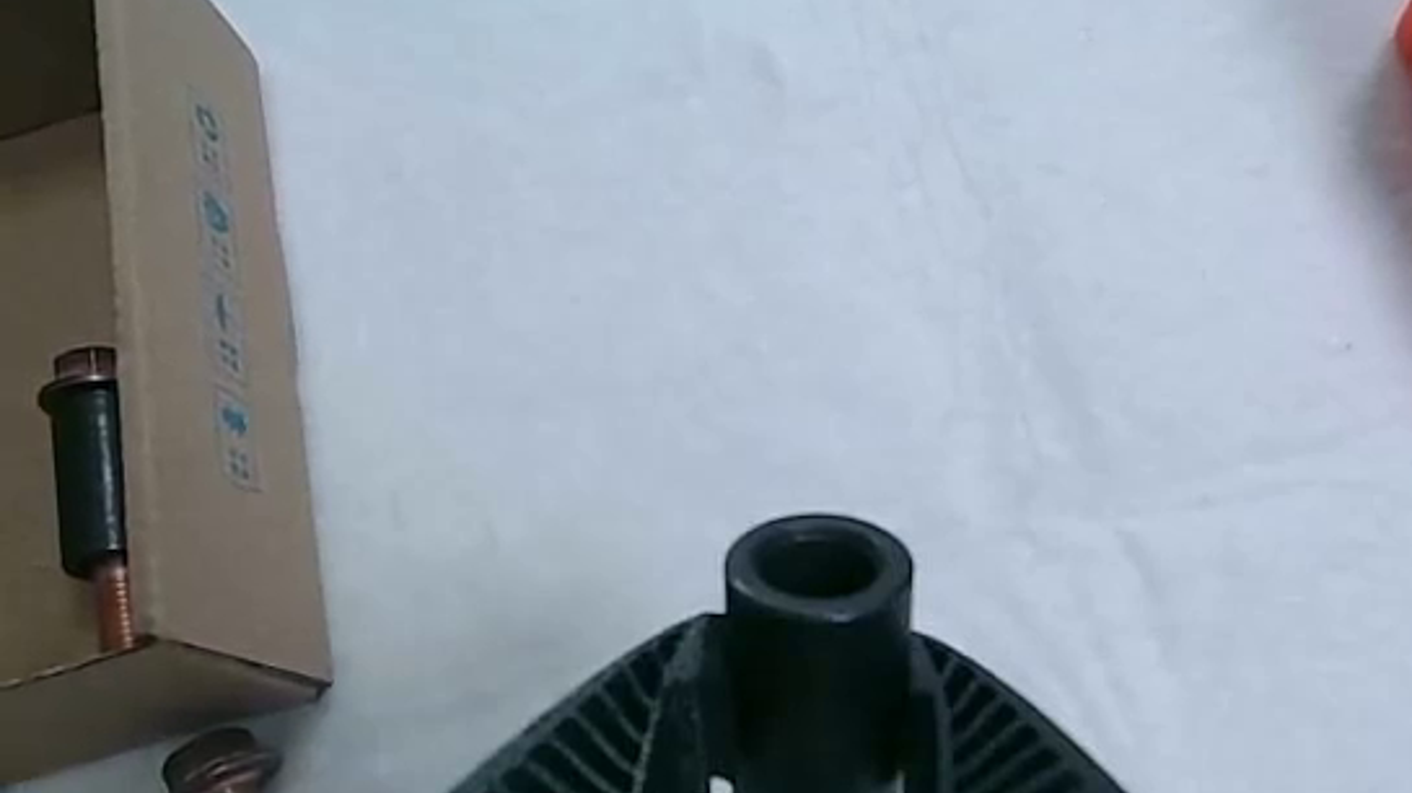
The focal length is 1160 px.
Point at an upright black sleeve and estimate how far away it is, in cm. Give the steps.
Position in the image: (817, 646)
Endpoints: (730, 697), (909, 701)
Apparent size = √((909 - 730)² + (701 - 697)²) = 179 px
Real size ≈ 2.0 cm
Distance from the camera = focal length × real size / apparent size = 1160 × 2.0 / 179 = 13.0 cm
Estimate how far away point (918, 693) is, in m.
0.128
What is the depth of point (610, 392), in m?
0.237
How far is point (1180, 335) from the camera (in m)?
0.226
